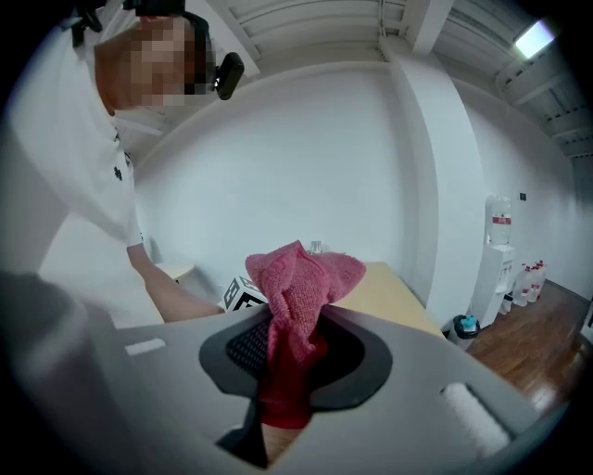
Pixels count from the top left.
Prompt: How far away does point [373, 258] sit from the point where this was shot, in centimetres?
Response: 104.7

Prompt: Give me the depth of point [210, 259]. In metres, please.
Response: 1.491

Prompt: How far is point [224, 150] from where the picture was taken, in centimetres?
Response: 121.4

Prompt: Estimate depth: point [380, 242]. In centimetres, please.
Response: 101.6

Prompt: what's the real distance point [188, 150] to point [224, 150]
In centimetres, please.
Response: 66.4

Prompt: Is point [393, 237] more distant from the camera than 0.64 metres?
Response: Yep.

